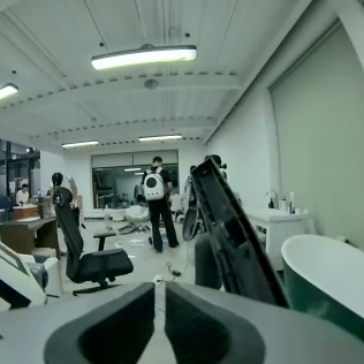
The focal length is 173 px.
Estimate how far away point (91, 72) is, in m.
2.194
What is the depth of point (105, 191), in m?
4.725
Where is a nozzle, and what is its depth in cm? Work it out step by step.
Pixel: (235, 235)
Edges: (212, 247), (254, 230)
Size in the image = √((254 − 212)² + (247 − 230)²) = 45 px
True size ≈ 4.8 cm
Depth = focal length × true size / size in the image = 173 × 4.8 / 45 = 18.5 cm
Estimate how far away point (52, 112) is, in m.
3.215
